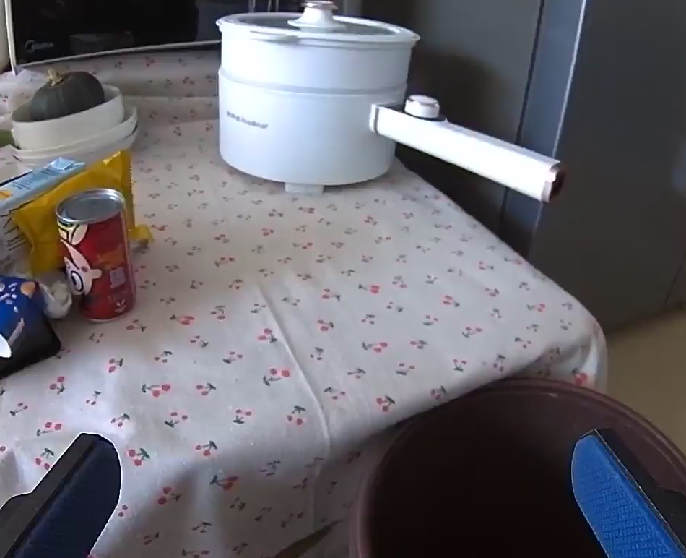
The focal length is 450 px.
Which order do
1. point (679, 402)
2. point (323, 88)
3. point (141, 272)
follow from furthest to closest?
point (679, 402)
point (323, 88)
point (141, 272)

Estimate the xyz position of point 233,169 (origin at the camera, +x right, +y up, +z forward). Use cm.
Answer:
(-13.5, 13.4, 62.4)

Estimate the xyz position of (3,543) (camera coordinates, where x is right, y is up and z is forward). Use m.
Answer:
(-0.054, -0.043, 0.063)

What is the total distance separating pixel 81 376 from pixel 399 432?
220 millimetres

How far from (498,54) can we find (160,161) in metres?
0.46

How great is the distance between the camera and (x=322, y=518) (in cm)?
35.2

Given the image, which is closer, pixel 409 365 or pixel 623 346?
pixel 409 365

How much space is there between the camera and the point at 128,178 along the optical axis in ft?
1.35

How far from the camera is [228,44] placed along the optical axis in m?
0.53

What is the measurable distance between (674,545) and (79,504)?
105 mm

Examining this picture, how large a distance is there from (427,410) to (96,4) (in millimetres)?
641

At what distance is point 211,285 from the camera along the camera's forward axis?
41.8 cm

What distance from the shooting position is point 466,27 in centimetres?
67.9

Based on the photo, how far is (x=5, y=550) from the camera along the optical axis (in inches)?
2.42

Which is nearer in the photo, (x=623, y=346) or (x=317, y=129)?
(x=317, y=129)

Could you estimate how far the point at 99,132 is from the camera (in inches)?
22.18

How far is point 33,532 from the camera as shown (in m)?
0.07

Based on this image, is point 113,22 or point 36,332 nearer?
point 36,332

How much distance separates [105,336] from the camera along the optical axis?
35.6 centimetres

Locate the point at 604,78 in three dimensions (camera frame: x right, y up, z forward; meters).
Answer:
(0.312, 0.239, 0.537)

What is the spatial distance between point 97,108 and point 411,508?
1.787 ft

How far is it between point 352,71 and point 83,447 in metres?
0.49

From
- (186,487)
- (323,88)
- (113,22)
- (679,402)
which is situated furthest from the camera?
(679,402)
